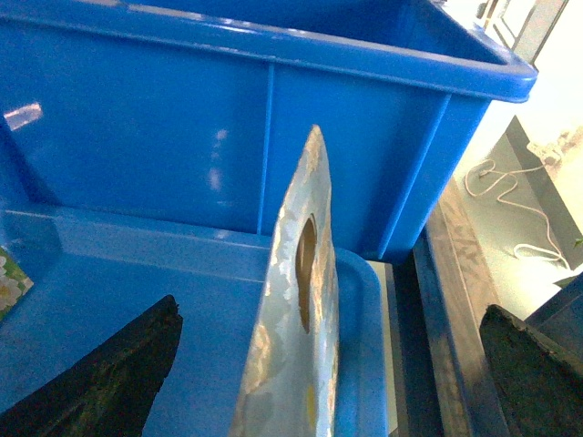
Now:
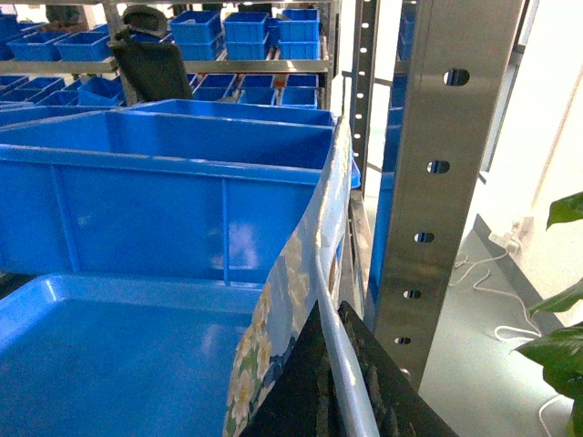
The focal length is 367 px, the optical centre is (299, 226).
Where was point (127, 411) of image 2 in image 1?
out of view
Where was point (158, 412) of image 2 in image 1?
out of view
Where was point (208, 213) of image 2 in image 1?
[236, 121]
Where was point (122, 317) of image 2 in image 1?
[99, 277]
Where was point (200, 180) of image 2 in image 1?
[225, 56]
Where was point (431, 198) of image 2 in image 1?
out of view
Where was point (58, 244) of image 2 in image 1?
out of view
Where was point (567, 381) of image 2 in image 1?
out of view
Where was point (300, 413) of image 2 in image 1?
on the gripper
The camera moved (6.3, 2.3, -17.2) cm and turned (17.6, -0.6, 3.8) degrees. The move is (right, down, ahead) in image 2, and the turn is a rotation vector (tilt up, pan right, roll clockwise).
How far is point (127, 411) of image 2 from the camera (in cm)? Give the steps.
Match in image 1: out of view, so can't triangulate
Depth: about 31.3 cm
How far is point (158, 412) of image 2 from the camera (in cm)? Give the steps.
Match in image 1: out of view, so can't triangulate
Depth: about 31.2 cm
